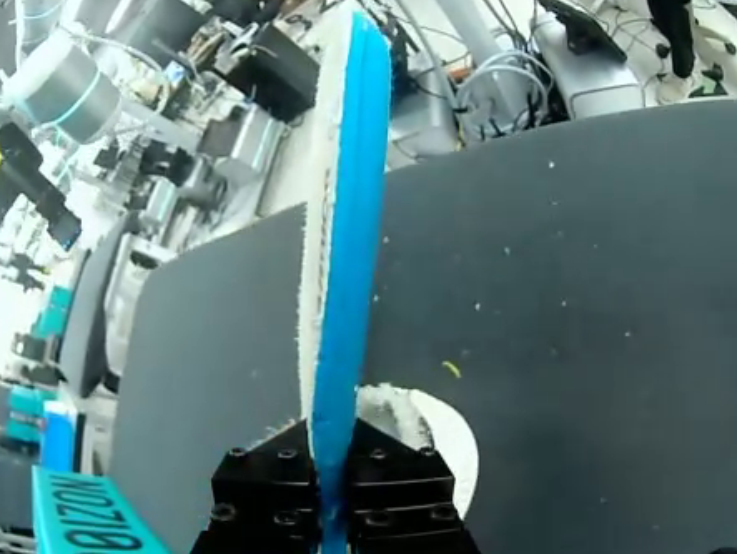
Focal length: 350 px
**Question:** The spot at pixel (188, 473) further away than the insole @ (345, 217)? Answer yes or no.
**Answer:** yes

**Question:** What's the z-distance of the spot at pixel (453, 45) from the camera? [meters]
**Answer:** Looks like 1.385 meters.

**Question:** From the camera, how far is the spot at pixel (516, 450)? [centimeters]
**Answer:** 14.9 centimeters, roughly.

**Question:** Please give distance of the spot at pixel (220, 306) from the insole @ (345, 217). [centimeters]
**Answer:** Estimated: 33.7 centimeters.

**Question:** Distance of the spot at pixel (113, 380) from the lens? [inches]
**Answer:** Looks like 37.7 inches.

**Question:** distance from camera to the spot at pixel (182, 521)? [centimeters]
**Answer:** I'd estimate 27.2 centimeters.

